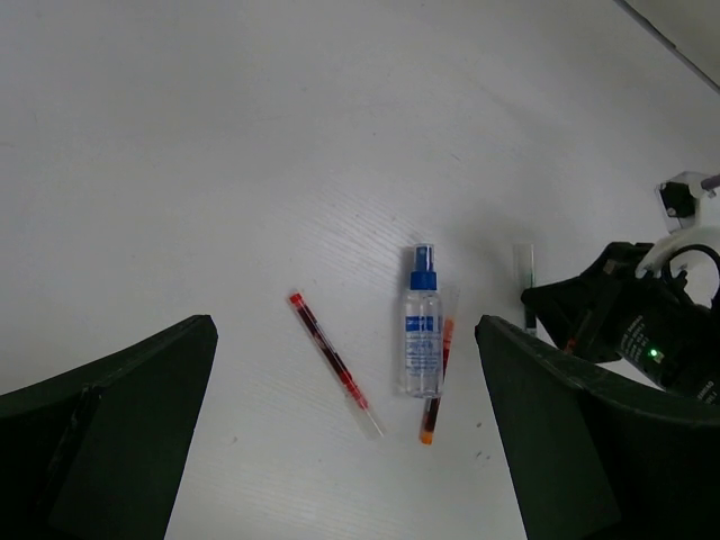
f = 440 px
If a scanner read this picture from top to bottom, which of the bottle at (421, 377) or the blue spray cap at (423, 278) would get scanned first? -> the blue spray cap
In the camera's view, which direction should the gripper travel to reach the blue spray cap at (423, 278), left or right? -> right
Which gripper side, left or right, should face the bottle at (421, 377) for a sideways push, as the camera sees it? -> right
